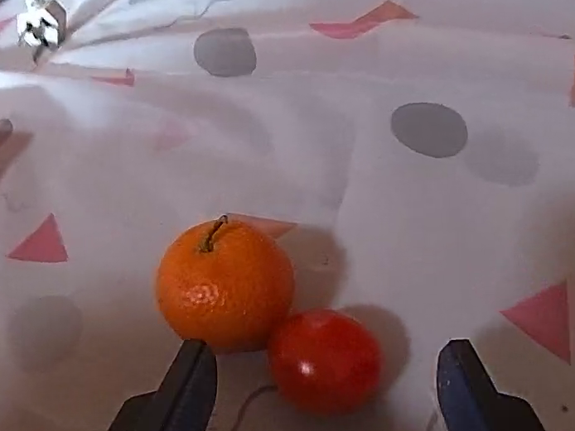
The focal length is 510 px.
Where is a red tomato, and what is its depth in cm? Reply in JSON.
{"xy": [325, 358], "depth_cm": 12.5}
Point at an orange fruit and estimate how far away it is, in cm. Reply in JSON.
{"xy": [223, 276], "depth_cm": 13.0}
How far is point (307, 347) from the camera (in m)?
0.13
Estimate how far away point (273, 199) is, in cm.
18.4
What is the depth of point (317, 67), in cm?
21.4
